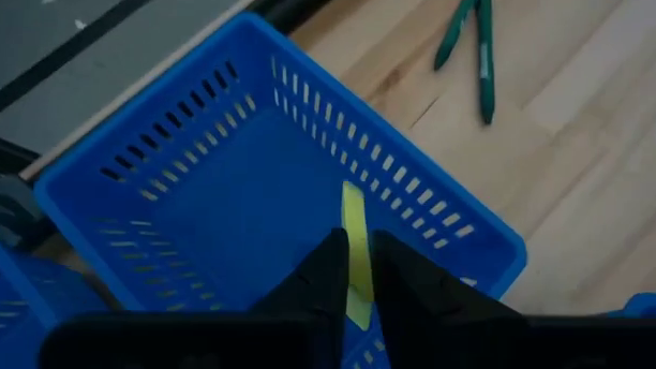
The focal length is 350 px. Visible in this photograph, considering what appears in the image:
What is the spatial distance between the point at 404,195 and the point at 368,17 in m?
0.125

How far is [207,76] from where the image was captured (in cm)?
15.1

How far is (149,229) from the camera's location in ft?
0.571

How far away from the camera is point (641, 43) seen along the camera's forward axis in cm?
20.8

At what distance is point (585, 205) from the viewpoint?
0.599ft

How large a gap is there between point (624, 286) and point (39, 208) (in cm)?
28.9

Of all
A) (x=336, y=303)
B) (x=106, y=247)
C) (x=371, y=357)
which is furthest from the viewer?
(x=371, y=357)

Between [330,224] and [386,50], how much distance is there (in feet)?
0.364

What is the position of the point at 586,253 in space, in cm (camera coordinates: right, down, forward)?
(13.4, 3.6, 17.6)

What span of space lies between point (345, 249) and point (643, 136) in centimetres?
20.7

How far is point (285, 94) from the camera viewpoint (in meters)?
0.172

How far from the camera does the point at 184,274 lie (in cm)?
16.6

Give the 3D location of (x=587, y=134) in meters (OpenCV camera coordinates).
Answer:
(0.147, -0.028, 0.193)

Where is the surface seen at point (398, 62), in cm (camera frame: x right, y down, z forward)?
(4.2, -7.3, 20.7)

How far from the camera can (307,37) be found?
8.39 inches

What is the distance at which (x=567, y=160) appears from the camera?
0.621 ft

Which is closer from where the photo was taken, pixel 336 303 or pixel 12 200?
pixel 336 303

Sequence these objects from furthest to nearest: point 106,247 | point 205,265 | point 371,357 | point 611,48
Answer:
point 611,48 > point 205,265 > point 371,357 > point 106,247

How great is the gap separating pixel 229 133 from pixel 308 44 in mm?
75

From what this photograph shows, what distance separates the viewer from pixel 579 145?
191 millimetres

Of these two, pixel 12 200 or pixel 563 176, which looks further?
pixel 563 176

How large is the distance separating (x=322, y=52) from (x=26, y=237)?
0.180 m

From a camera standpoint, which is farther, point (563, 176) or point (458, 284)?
point (563, 176)
